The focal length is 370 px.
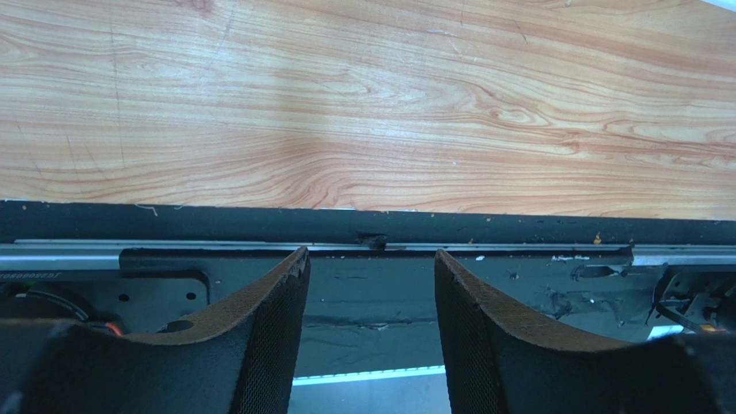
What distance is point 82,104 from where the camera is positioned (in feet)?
0.641

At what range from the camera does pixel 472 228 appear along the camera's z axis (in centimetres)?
31.0

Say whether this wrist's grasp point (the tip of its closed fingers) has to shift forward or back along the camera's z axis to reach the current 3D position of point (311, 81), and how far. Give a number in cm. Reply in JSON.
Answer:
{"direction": "forward", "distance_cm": 6.6}

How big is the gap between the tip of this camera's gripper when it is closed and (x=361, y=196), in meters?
0.110

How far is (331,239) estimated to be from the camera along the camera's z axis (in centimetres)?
28.4

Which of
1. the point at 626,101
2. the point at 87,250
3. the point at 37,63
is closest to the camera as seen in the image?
the point at 37,63

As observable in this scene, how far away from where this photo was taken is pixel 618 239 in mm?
354

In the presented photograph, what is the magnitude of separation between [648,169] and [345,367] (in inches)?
11.74

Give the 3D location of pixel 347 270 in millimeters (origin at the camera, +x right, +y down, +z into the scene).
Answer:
(-19, 45, 278)

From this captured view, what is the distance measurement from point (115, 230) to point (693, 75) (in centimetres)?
41.7

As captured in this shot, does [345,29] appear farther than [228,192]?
No

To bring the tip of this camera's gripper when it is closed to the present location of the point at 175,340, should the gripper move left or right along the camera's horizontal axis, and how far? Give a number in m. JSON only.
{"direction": "left", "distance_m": 0.030}

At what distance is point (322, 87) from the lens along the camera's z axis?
0.218 metres

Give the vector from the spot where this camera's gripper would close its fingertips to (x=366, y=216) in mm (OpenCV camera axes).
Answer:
(-4, -15, 130)

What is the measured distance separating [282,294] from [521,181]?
0.226 metres

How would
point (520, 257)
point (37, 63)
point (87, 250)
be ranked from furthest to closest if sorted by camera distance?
1. point (520, 257)
2. point (87, 250)
3. point (37, 63)

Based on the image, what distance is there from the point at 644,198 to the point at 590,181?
6.2cm

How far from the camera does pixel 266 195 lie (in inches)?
9.45

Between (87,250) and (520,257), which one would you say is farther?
(520,257)

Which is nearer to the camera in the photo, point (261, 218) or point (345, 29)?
point (345, 29)

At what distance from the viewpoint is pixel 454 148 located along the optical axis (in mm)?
254

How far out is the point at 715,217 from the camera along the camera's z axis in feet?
1.127

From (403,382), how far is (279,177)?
0.740ft

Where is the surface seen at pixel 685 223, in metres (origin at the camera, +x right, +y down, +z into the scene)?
(0.304, 0.012, 0.359)

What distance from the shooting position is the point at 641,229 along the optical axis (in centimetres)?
35.3

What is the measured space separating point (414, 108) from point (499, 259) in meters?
0.148

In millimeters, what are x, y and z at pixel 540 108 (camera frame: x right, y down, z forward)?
(115, -70, 255)
